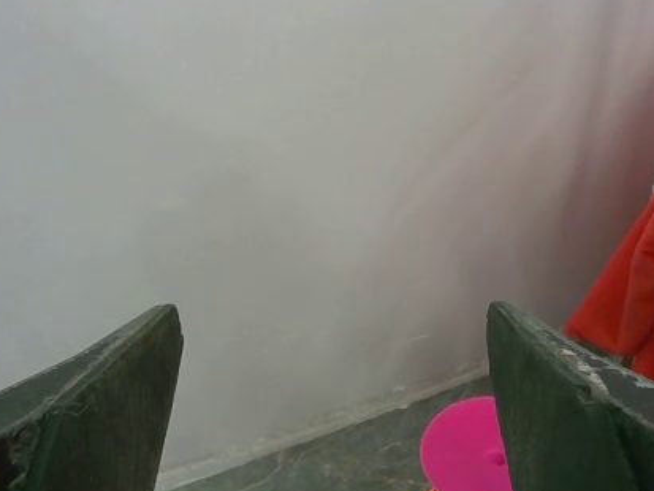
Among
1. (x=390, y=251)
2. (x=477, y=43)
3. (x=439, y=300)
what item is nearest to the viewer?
(x=477, y=43)

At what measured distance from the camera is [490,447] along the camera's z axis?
0.31 metres

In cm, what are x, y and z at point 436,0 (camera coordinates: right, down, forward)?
(8.0, -18.0, 44.8)

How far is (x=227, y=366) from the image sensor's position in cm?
57.0

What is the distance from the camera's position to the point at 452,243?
0.58 m

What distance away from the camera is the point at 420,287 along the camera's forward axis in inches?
23.57

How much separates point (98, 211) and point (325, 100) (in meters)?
0.18

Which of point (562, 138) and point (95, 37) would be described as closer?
point (95, 37)

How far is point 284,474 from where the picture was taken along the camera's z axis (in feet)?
2.04

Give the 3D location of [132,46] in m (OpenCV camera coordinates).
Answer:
(-0.125, -0.128, 0.396)

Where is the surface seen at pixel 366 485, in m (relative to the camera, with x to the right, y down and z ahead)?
(0.039, 0.234, 0.605)

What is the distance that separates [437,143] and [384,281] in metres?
0.14

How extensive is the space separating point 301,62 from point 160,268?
0.638ft

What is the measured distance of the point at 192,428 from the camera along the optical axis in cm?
59.9

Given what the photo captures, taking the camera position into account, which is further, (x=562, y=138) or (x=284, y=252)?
(x=562, y=138)

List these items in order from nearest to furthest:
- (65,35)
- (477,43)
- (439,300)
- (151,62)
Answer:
1. (65,35)
2. (151,62)
3. (477,43)
4. (439,300)

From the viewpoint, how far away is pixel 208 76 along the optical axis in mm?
423

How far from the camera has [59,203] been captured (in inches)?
17.24

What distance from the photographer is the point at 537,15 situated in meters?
0.48

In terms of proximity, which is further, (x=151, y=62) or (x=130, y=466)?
(x=151, y=62)

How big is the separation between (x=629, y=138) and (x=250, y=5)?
0.40 metres

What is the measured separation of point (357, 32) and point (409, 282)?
247 mm

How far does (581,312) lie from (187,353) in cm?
34.8
